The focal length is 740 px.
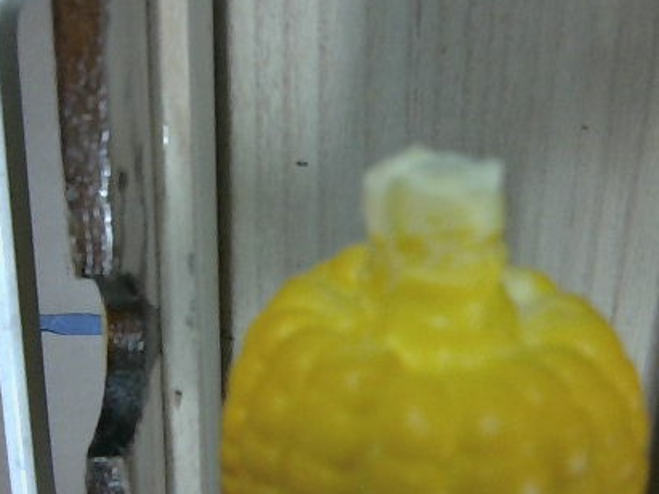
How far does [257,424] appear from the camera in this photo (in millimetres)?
110

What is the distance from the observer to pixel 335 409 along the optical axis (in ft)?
0.342

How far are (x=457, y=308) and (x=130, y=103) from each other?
0.065 meters

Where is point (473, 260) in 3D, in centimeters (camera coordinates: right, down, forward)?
(2.4, 0.2, 12.1)

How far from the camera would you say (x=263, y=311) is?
0.125 metres

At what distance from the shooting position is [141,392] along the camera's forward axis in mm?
154

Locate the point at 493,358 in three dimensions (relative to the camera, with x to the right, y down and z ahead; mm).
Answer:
(24, 16, 108)

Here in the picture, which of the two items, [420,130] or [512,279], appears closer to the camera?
[512,279]

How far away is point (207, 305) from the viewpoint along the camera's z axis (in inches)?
6.18

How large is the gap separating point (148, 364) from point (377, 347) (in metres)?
0.061

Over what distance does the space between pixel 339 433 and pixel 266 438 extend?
0.012 m

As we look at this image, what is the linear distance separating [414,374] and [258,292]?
7.3cm

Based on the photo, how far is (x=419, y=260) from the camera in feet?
0.401

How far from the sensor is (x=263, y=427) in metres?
0.109

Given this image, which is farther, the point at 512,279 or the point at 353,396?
the point at 512,279

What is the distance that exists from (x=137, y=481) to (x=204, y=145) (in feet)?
0.234

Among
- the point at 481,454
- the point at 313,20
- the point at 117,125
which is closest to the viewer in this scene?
the point at 481,454

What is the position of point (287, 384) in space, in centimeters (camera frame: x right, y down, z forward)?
(-0.6, 2.0, 11.0)

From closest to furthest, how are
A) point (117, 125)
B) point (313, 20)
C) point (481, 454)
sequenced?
point (481, 454), point (117, 125), point (313, 20)

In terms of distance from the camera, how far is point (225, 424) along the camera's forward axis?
115 mm

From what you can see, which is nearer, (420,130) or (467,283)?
(467,283)

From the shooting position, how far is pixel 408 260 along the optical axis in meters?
0.123
